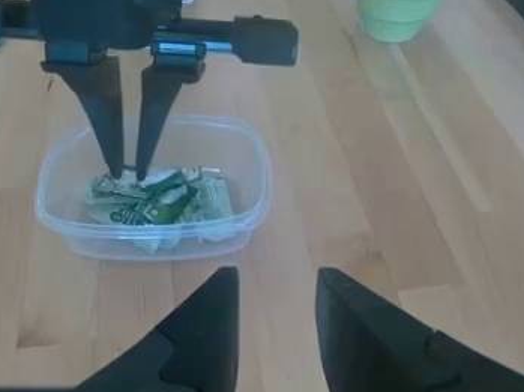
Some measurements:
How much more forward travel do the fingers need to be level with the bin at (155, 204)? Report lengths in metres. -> Approx. 0.211 m.
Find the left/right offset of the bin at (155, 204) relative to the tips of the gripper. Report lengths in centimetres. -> 6.0 cm left, roughly.
